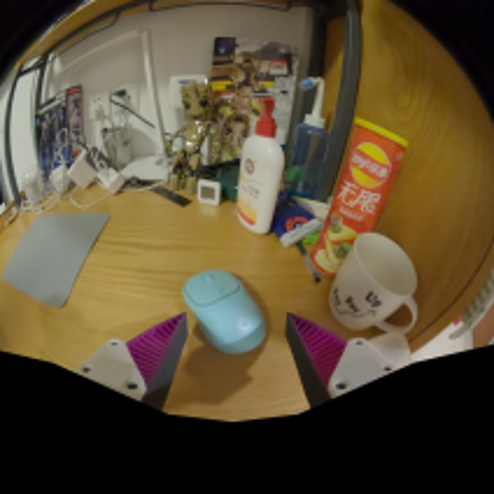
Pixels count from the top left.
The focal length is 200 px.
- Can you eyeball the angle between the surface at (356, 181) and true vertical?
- Around 0 deg.
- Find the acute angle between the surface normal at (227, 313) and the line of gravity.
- Around 7 deg.
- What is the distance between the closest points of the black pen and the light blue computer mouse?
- Around 107 mm.
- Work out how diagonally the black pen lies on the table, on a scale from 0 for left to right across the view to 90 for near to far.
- Around 76 deg.
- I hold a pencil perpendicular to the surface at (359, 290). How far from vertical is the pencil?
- Around 89 deg.
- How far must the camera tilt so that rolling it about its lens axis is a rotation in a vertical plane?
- Around 43 deg.
